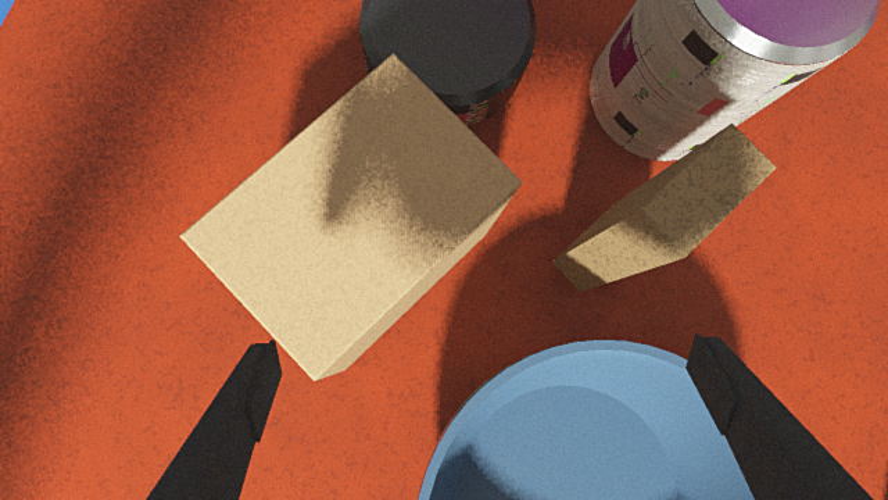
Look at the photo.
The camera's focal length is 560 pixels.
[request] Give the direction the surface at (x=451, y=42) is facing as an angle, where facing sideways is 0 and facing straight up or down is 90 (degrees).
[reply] 90°
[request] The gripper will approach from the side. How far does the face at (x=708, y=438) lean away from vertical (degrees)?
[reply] 18°
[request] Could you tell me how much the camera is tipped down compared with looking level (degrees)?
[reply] 79°
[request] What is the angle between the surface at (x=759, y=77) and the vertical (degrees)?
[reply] 0°
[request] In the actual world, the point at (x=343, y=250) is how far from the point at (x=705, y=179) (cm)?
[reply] 12 centimeters
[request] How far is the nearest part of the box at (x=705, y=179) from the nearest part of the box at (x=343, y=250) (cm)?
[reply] 4 centimeters
